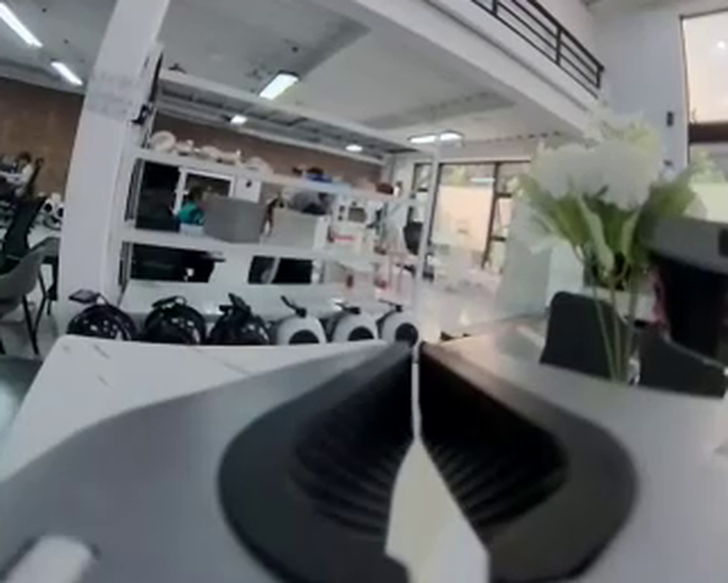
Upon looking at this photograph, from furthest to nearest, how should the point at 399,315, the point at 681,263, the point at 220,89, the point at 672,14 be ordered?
the point at 672,14, the point at 399,315, the point at 220,89, the point at 681,263

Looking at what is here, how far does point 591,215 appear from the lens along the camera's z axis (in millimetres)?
202

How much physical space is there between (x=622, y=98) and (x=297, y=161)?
6.045 meters

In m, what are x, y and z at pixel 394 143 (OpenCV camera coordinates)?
(0.203, -1.031, 2.234)

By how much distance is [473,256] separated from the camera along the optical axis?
6.174m

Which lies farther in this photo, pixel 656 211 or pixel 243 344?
pixel 243 344

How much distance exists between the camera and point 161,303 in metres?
1.630

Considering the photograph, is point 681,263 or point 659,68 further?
point 659,68

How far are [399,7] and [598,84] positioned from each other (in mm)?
4037

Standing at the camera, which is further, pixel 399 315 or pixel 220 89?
pixel 399 315

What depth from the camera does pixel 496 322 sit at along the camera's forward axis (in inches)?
181.42

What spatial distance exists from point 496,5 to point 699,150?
3.421 m

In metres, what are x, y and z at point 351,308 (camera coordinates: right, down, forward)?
(-0.077, 0.106, 2.168)

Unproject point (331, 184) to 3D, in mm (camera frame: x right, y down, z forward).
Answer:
(-217, -662, 2076)

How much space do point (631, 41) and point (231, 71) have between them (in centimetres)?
565.6

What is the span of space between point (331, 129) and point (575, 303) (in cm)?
195.6

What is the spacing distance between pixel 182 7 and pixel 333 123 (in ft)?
6.891

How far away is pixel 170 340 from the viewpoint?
162.6cm

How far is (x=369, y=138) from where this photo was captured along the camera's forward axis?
2279mm

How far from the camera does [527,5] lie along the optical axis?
2.695 meters

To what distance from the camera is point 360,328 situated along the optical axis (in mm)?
2142

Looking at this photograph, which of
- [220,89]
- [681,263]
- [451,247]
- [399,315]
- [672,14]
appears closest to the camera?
[681,263]

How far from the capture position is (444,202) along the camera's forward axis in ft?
21.563
